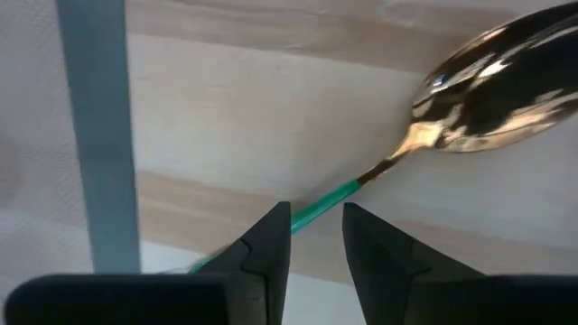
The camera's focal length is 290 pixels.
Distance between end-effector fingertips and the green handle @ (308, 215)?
around 0.7 centimetres
